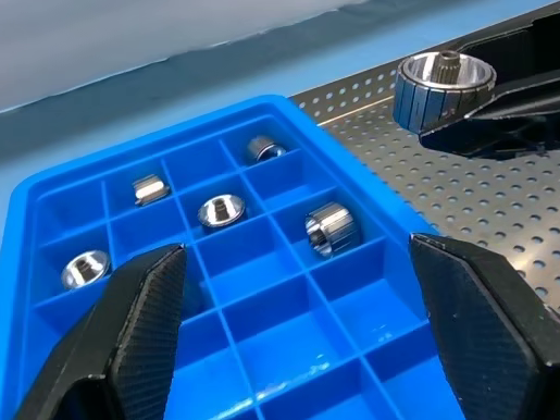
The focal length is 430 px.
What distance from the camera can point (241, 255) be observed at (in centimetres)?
27.6

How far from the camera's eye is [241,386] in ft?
0.72

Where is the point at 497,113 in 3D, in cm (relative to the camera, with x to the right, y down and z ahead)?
(7.3, -3.2, 14.6)

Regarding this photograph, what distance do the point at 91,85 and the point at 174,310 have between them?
0.55 meters

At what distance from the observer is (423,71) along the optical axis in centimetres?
17.3

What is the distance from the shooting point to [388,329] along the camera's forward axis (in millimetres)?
233

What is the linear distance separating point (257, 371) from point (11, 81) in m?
0.51

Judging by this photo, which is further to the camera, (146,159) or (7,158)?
(7,158)

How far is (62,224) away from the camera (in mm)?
313

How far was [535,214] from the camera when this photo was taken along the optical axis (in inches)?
11.50

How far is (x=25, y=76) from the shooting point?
52.2 centimetres

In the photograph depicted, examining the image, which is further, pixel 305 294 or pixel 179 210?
pixel 179 210

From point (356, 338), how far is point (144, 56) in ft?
1.63

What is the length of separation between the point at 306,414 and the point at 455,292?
0.14 meters

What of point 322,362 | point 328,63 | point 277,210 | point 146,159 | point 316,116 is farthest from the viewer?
point 328,63

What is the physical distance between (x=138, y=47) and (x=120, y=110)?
0.13m

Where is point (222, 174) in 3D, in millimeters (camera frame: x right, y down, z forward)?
(-47, -29, 349)

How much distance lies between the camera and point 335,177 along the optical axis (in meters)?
0.28

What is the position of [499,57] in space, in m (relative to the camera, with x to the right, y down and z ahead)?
(0.089, -0.062, 0.175)

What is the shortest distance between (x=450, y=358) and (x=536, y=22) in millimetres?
149

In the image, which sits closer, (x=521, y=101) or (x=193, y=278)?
(x=521, y=101)

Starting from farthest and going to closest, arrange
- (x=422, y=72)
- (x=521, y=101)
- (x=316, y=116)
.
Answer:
1. (x=316, y=116)
2. (x=422, y=72)
3. (x=521, y=101)

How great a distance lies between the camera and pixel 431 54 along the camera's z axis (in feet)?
0.57
